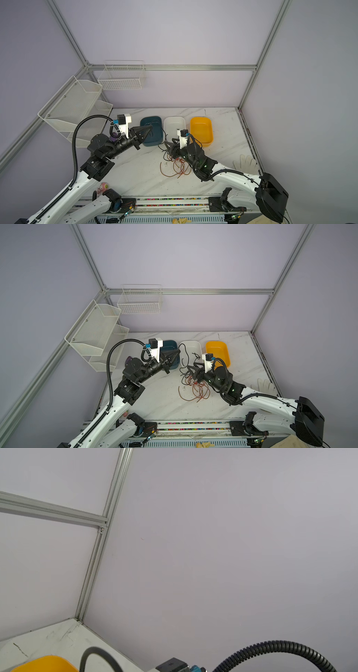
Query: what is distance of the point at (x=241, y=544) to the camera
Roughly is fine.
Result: The range from the camera to the point at (x=241, y=544) is 74 cm.
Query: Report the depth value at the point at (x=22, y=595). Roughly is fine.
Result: The point at (x=22, y=595) has a depth from the camera of 63 cm.
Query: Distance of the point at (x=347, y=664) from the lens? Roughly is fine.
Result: Seen from the camera, the point at (x=347, y=664) lies at a depth of 67 cm.
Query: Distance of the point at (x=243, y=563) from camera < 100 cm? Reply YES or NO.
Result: YES
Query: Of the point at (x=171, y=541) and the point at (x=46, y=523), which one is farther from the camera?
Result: In this photo, of the point at (x=46, y=523) and the point at (x=171, y=541), the more distant one is the point at (x=171, y=541).
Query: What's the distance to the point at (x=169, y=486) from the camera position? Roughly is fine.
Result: The point at (x=169, y=486) is at a depth of 81 cm.
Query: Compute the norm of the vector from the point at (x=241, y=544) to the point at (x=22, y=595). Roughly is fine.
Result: From the point at (x=241, y=544) to the point at (x=22, y=595) it is 68 cm.
